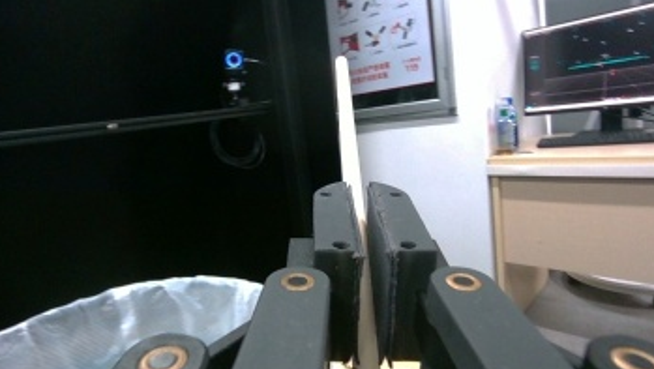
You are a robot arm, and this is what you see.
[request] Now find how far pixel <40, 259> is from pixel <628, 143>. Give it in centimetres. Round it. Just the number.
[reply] 196
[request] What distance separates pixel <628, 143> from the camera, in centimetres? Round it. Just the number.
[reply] 142
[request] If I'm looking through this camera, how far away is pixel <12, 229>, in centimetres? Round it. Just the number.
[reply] 114
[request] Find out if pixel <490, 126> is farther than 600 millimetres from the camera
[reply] yes
